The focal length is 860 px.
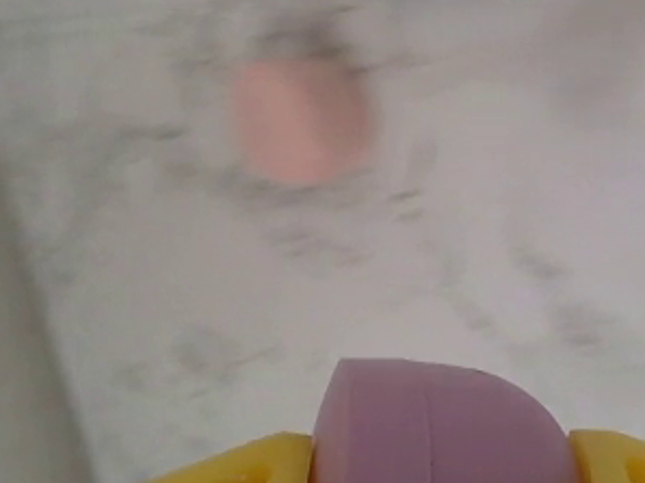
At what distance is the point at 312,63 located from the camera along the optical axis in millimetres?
270

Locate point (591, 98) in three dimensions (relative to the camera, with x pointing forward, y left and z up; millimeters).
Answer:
(193, -63, 33)

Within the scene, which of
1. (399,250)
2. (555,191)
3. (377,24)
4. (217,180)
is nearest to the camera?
(555,191)

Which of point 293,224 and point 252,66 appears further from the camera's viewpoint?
point 293,224

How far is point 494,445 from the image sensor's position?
80 millimetres

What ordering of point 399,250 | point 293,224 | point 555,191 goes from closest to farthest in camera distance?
point 555,191, point 399,250, point 293,224

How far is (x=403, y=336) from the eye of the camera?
0.29 m

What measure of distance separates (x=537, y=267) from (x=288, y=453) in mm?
150

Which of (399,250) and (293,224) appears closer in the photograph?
(399,250)

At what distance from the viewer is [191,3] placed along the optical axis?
0.36 meters

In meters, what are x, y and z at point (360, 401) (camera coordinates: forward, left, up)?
(0.085, -0.004, -0.015)

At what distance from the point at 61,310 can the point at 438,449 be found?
0.66 metres

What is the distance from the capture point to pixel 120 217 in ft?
1.71

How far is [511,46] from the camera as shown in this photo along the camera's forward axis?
0.21 meters

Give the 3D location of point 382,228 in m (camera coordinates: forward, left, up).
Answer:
(0.285, -0.020, 0.005)

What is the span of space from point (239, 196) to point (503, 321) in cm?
16.2

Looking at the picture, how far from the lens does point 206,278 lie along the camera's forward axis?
42.8 centimetres

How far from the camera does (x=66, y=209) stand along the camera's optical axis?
61.6 cm

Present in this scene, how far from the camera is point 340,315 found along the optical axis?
324 millimetres

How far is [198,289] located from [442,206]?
216 millimetres

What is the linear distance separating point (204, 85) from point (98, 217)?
209mm

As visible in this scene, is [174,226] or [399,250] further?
[174,226]

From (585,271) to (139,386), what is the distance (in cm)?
41.0
